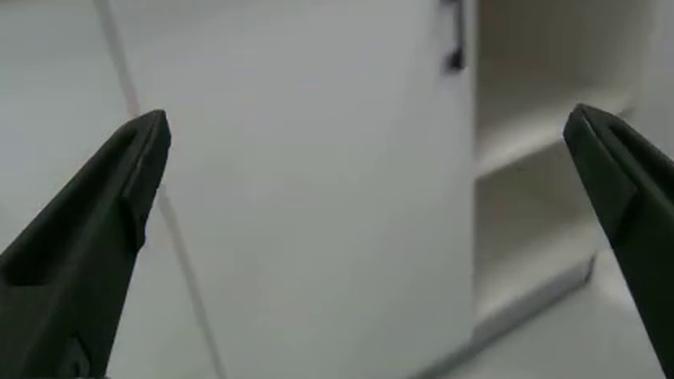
how far is it the point at <469, 51> to the point at <498, 65>
Measure in cm. Format: JSON

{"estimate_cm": 43.7}

How far from the camera would you say the point at <498, 65> is in cm? Format: JSON

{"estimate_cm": 104.3}

How far is the point at <113, 59> from me, looking through this camera in cm? Format: JSON

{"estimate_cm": 44.3}

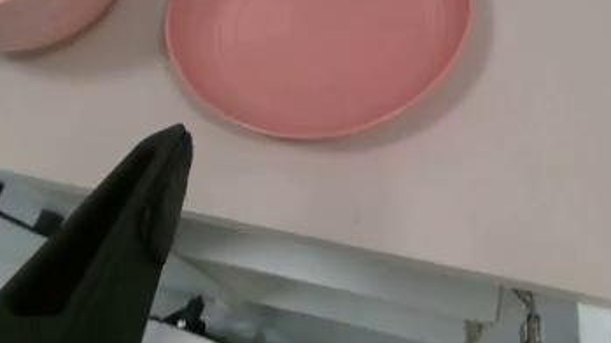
how far is it the point at <440, 76> to the point at <333, 132>
Measure in cm. Format: JSON

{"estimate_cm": 6.1}

How far from the camera would you say the point at <468, 251> is in cm? Format: JSON

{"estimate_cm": 26.3}

How far is the point at <440, 76> from me, looking through this camera in cm? Format: JSON

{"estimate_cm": 28.2}

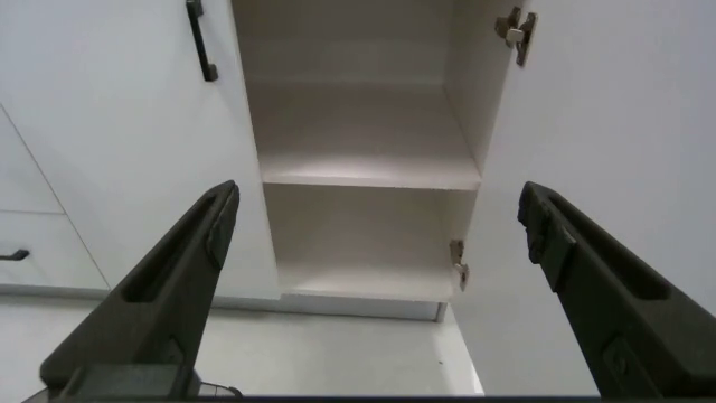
how far is it the point at <548, 324> to the point at <636, 383>
Measure in cm. Format: JSON

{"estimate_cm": 38.7}

How far from the camera would you say the point at <455, 223> is in cm? Format: JSON

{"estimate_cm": 73.2}

How far is the point at <636, 383> from me, looking through this camera in cm? Format: JSON

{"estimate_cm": 7.0}

